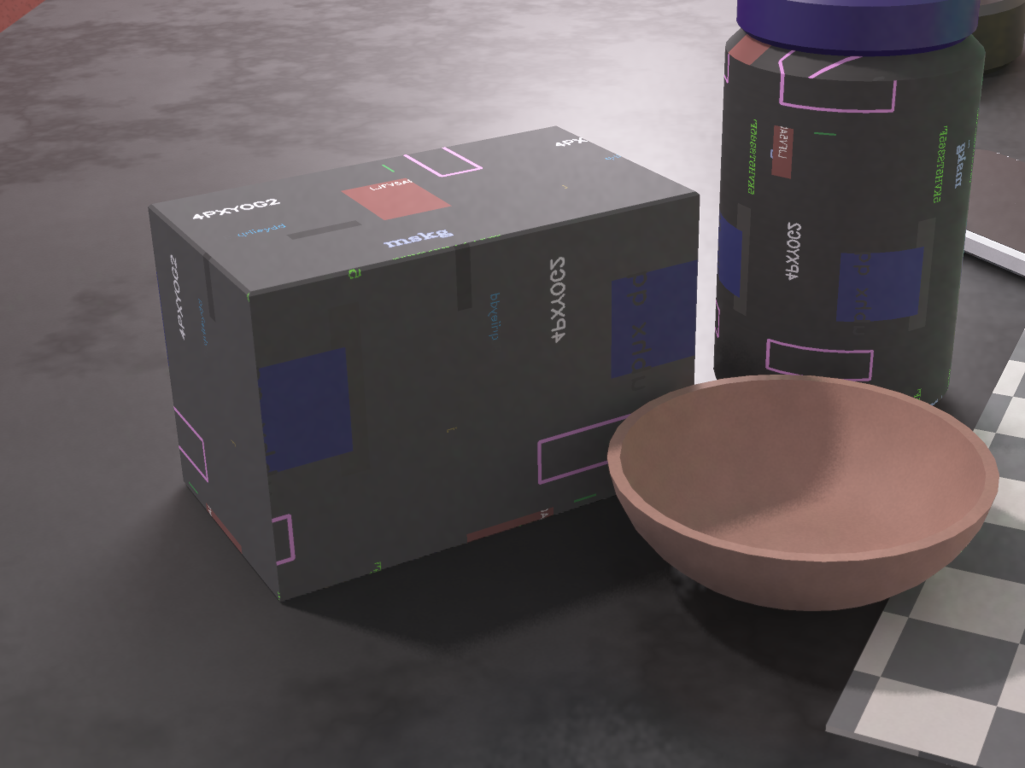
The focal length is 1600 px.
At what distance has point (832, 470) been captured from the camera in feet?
1.34

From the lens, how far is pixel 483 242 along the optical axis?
368mm

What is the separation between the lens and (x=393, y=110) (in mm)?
746

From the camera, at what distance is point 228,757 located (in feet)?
1.08

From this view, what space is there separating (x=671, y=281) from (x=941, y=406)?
4.29 inches

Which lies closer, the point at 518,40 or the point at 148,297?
the point at 148,297

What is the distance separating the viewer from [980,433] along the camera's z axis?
44.4 centimetres

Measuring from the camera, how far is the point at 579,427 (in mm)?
404

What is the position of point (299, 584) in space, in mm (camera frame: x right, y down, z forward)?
(-51, 47, 378)

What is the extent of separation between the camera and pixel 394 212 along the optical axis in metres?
0.39

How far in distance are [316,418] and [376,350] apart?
0.02 m

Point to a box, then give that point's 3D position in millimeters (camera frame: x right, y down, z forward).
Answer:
(419, 345), at (-21, -9, 370)

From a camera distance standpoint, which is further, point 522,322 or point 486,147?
point 486,147

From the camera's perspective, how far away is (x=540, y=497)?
1.332ft

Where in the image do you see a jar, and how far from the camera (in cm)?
[846, 189], 41.1 cm

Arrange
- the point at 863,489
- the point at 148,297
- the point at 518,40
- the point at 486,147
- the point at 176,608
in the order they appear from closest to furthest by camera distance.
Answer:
the point at 176,608
the point at 863,489
the point at 486,147
the point at 148,297
the point at 518,40

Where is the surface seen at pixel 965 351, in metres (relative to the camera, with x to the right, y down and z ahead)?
(0.141, -0.010, 0.495)

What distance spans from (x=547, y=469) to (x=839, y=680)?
0.10m

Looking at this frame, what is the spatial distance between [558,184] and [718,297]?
0.08 meters
